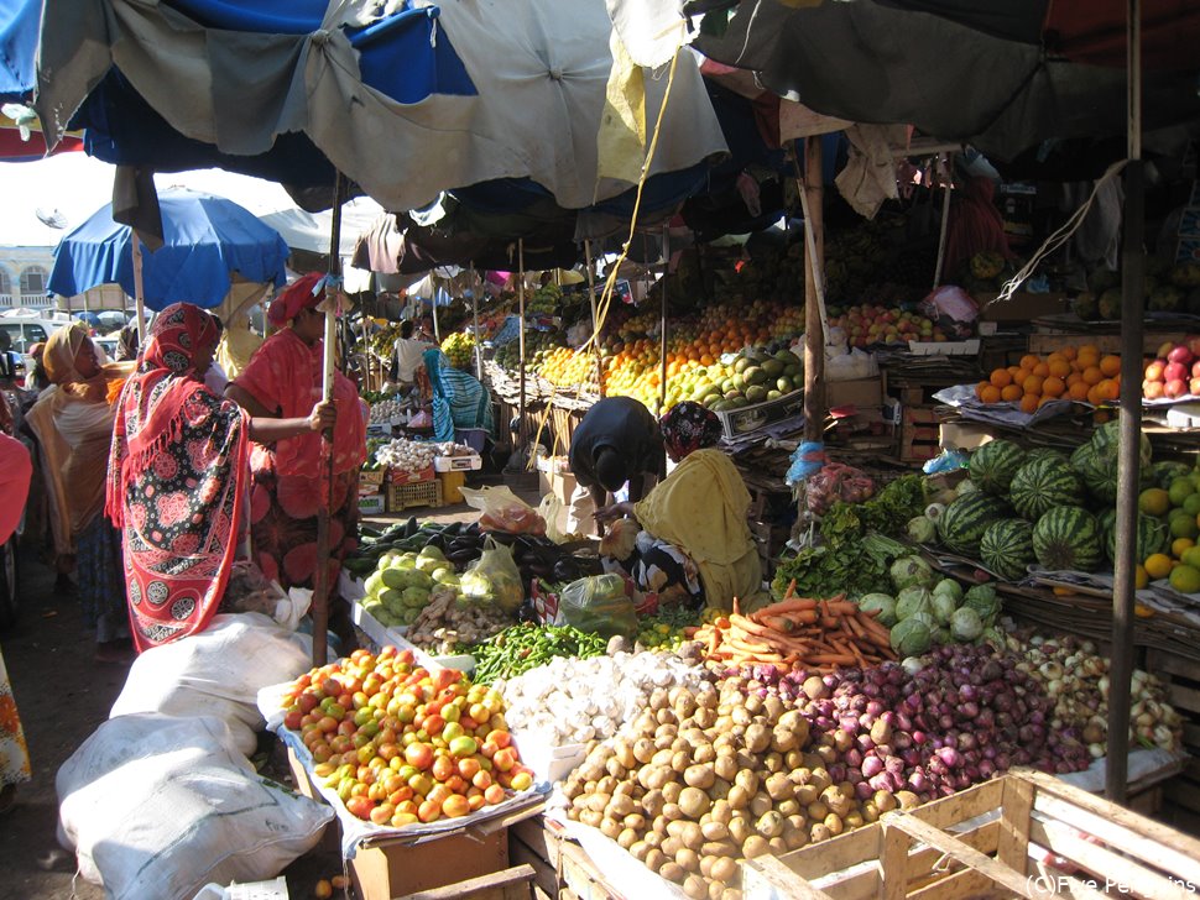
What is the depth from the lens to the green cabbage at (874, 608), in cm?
386.9
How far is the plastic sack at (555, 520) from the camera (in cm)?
622.3
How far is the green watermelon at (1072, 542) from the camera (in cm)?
362.3
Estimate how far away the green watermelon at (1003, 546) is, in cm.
380.9
